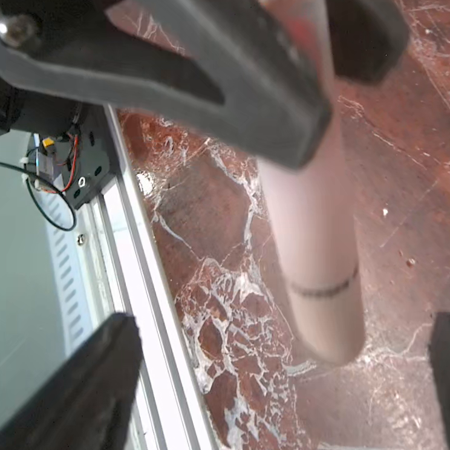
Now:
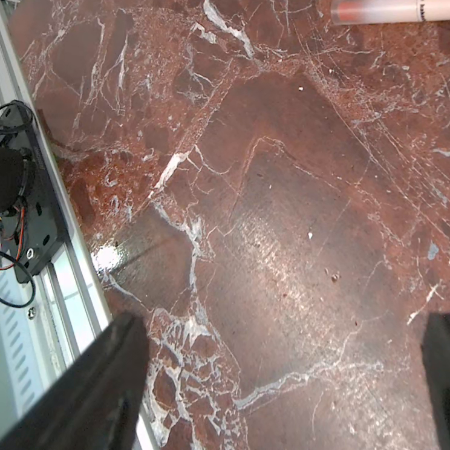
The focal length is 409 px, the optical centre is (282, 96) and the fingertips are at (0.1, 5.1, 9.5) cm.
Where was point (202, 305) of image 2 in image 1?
[256, 264]
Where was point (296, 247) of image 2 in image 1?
[368, 222]
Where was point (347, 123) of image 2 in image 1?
[442, 93]
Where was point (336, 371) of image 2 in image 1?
[403, 360]
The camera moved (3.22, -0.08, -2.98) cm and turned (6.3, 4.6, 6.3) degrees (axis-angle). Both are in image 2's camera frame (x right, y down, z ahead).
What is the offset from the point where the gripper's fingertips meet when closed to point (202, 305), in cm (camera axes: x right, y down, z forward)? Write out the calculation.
Same point in image 1: (256, 264)
Lens distortion: small
Without the rotation = (256, 264) rotated by (-6.3, -4.6, -6.3) degrees = (243, 324)
Disparity in x = 243 - 202 = 41 px
Pixels from centre = 243 - 282 = -39 px
Depth = (focal length * move right - pixels from centre * move ahead) / disparity = (409 * 3.22 - (-39) * (-2.98)) / 41 = (1316.98 - 116.22) / 41 = 1200.76 / 41 = 29.3 cm
Right of the camera ~ -5.8 cm
Down from the camera ~ 14.0 cm
From the fingertips = (right, down, depth) - fingertips = (-5.8, 14.0, 29.3) - (0.1, 5.1, 9.5) = (-5.9, 8.9, 19.8) cm
Between the fingers? no
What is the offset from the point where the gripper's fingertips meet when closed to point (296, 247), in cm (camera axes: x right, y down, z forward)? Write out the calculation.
Same point in image 1: (368, 222)
Lens distortion: small
Without the rotation = (368, 222) rotated by (-6.3, -4.6, -6.3) degrees = (353, 262)
Disparity in x = 353 - 296 = 57 px
Pixels from centre = 353 - 282 = 71 px
Depth = (focal length * move right - pixels from centre * move ahead) / disparity = (409 * 3.22 - 71 * (-2.98)) / 57 = (1316.98 - (-211.58)) / 57 = 1528.56 / 57 = 26.8 cm
Right of the camera ~ 0.9 cm
Down from the camera ~ 9.3 cm
From the fingertips = (right, down, depth) - fingertips = (0.9, 9.3, 26.8) - (0.1, 5.1, 9.5) = (0.8, 4.2, 17.3) cm
Between the fingers? no
